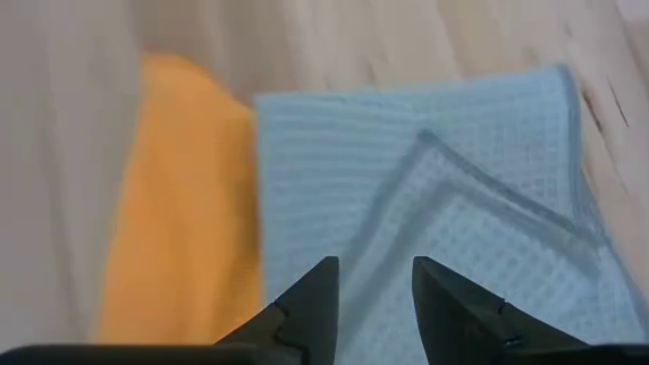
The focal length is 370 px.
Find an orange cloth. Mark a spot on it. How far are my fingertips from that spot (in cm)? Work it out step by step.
Where the fingertips would meet: at (376, 269), depth ≈ 10.9 cm
Orange cloth: at (184, 295), depth ≈ 16.6 cm
Ahead = object depth - fingertip depth = 16.6 - 10.9 = 5.7 cm
Right of the fingertips ≈ -8.1 cm
Down from the fingertips ≈ 2.1 cm
Straight-line distance = √(ahead² + right² + down²) = √(5.7² + (-8.1)² + 2.1²) = 10.1 cm
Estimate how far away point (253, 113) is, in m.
0.176
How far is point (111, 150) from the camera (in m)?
0.177
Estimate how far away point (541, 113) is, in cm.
22.1
